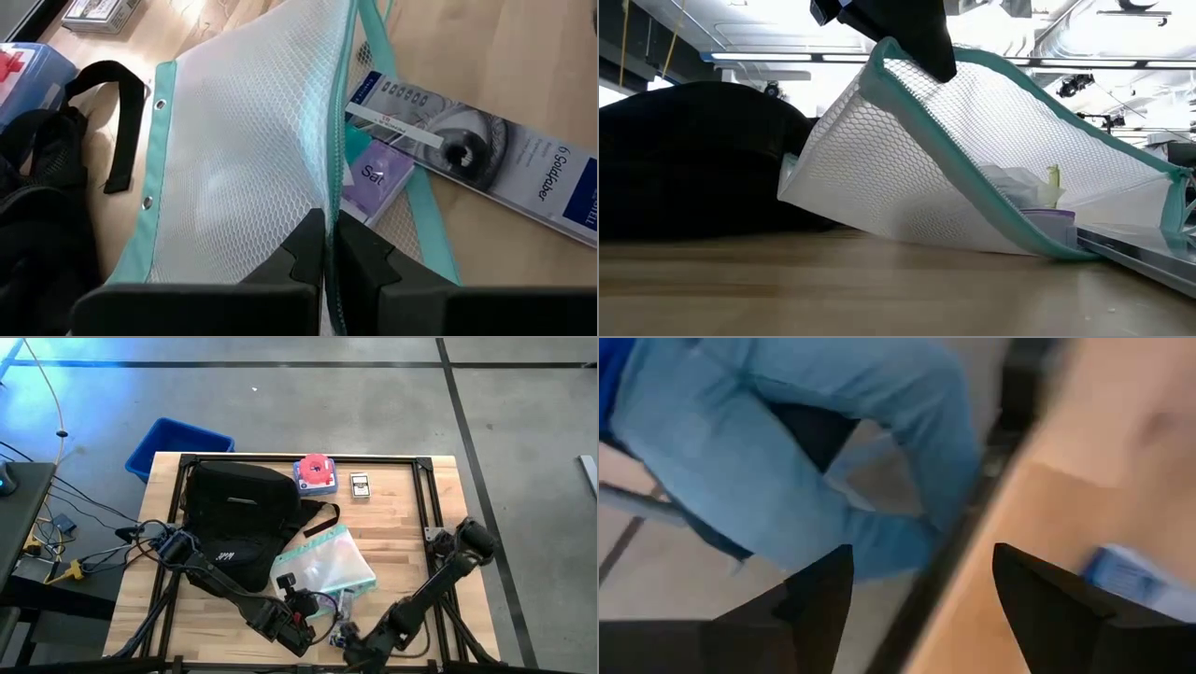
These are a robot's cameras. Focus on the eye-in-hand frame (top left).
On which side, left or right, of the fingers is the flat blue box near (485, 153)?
Right, no doubt.
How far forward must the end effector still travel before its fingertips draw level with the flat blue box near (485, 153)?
The flat blue box near (485, 153) is 10.0 cm ahead.
